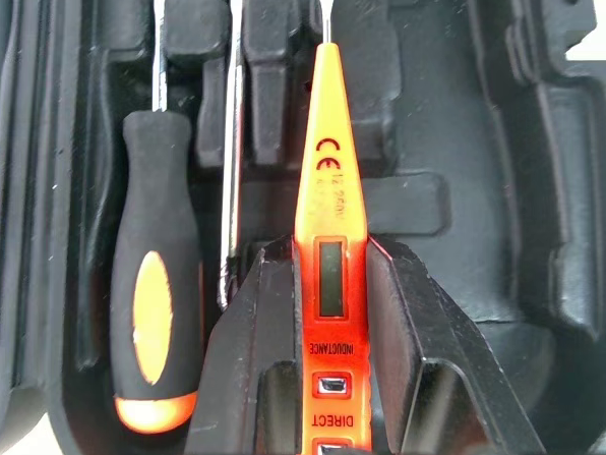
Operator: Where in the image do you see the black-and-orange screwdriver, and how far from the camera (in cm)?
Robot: <156, 317>, 10 centimetres
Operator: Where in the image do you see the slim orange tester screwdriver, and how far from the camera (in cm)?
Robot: <320, 175>, 9 centimetres
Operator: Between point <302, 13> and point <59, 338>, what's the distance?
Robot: ~10 centimetres
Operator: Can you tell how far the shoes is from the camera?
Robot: not found
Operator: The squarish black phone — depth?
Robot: not visible
